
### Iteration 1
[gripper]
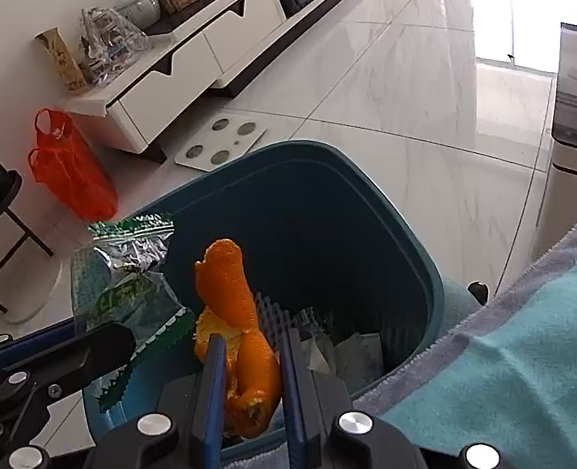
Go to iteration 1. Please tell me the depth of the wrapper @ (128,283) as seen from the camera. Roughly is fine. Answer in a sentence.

That's 16 centimeters.

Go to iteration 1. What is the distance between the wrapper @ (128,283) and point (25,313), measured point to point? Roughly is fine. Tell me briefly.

About 150 centimeters apart.


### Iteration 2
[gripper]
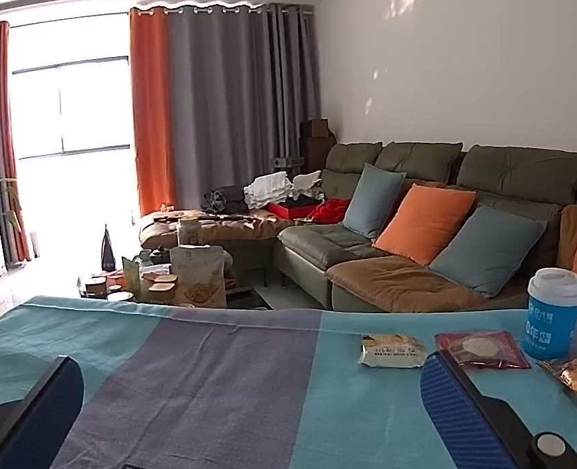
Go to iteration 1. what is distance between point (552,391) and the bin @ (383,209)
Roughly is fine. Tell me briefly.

About 16 centimeters apart.

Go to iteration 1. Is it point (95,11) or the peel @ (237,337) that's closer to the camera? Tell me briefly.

Should be the peel @ (237,337).

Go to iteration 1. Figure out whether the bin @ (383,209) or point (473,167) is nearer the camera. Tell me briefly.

Should be the bin @ (383,209).

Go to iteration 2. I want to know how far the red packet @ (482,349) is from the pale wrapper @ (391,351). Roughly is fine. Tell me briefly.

approx 9 centimeters

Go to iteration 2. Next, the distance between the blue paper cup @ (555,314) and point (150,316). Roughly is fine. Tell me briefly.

approx 41 centimeters

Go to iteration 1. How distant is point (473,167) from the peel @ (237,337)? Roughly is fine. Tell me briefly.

Roughly 116 centimeters.

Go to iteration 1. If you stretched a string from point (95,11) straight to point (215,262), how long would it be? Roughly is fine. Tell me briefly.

Estimated: 162 centimeters.

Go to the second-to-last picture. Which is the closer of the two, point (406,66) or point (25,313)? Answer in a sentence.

Point (25,313) is closest.

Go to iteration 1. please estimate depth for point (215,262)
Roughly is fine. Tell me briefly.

About 16 centimeters from the camera.

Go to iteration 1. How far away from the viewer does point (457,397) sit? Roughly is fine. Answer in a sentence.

Point (457,397) sits about 11 centimeters away.

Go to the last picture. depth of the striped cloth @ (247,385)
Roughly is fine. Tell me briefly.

About 31 centimeters.

